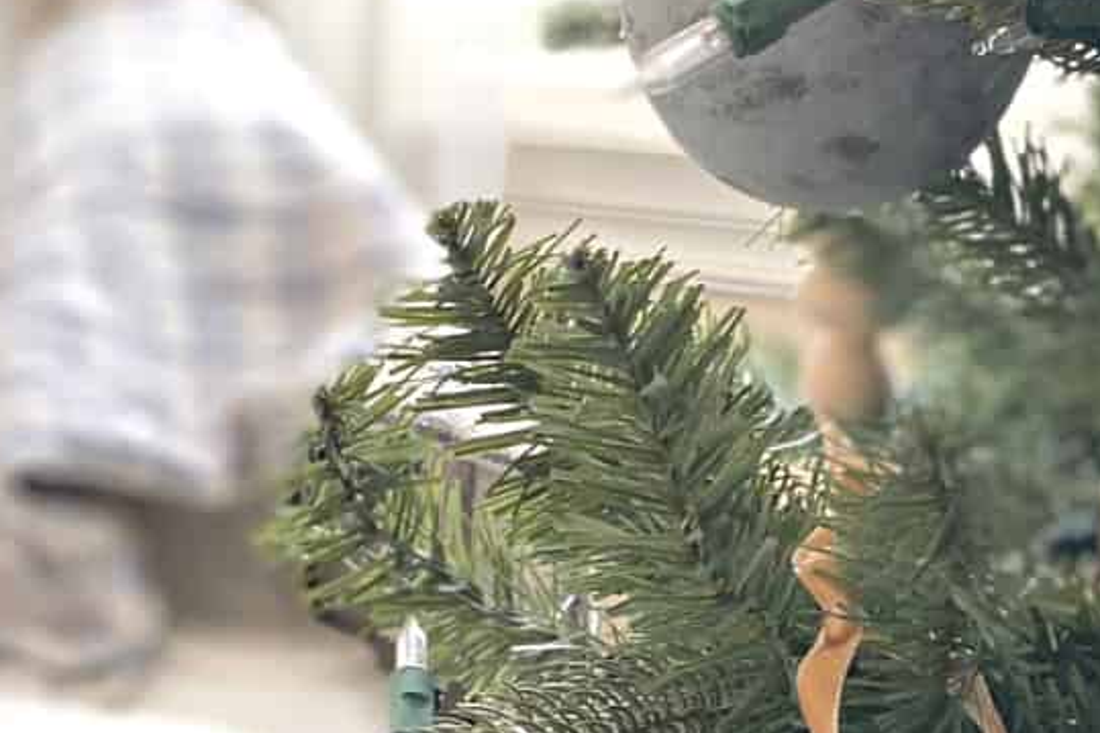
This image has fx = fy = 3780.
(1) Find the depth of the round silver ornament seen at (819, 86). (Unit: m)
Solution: 0.713 meters
